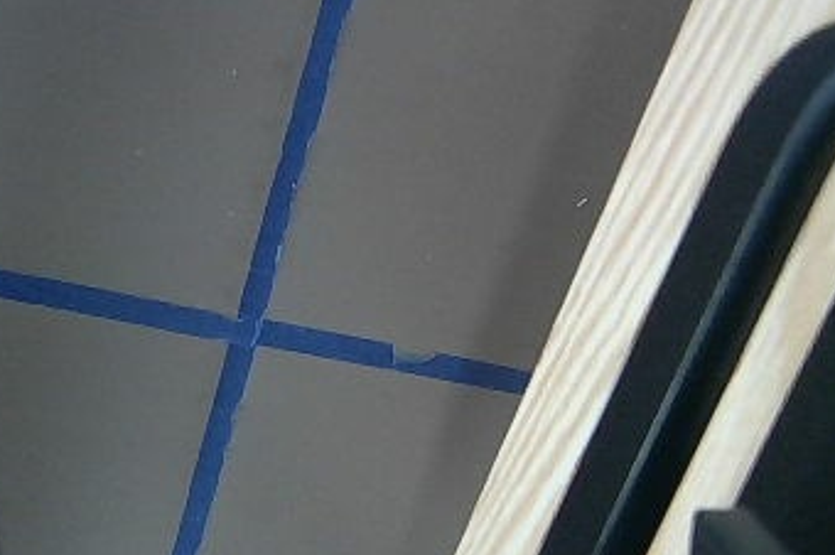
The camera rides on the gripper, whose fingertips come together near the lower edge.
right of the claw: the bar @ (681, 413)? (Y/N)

Y

